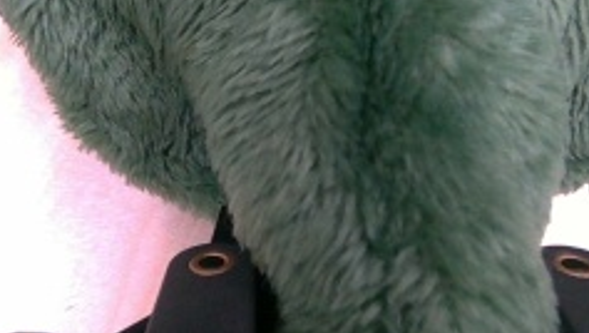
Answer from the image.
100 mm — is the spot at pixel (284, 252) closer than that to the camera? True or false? true
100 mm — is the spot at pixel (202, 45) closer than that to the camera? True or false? true
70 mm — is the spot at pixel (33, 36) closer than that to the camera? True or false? false
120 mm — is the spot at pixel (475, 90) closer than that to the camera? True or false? true
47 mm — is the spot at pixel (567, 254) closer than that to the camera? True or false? false
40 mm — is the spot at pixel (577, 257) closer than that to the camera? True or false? false
